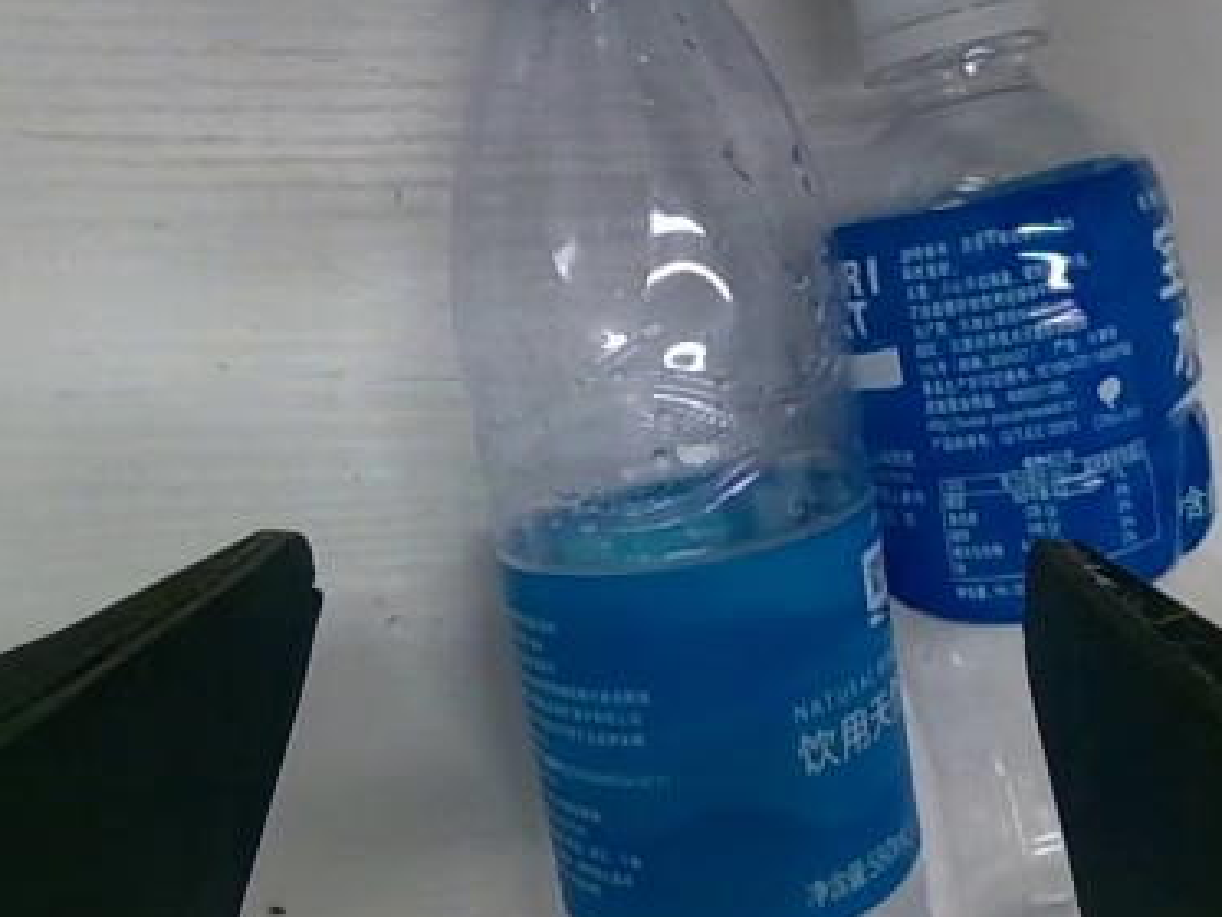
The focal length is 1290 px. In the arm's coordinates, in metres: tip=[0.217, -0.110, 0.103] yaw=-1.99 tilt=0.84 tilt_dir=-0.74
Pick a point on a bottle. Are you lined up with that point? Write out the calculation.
Bottle: at (648, 317)
Going straight down, the gripper lands at: (577, 506)
Error right in the image ≈ 0.013 m
Error up in the image ≈ 0.027 m
Image right, in the arm's axes = (cos(yaw), sin(yaw)) = (cos(-1.99), sin(-1.99)) = (-0.407, -0.913)
Image up, in the arm's axes = (-sin(yaw), cos(yaw)) = (0.913, -0.407)
Move = error right × image right + error up × image up = 0.013 × (-0.407, -0.913) + 0.027 × (0.913, -0.407) = (0.019, -0.023) m
Target = tip + move = (0.217, -0.110) + (0.019, -0.023) = (0.236, -0.133) m
Distance to move = √(0.019² + (-0.023)²) = 0.030 m
Lined up (within 0.02 m)? 0.030 ≥ 0.02, so no
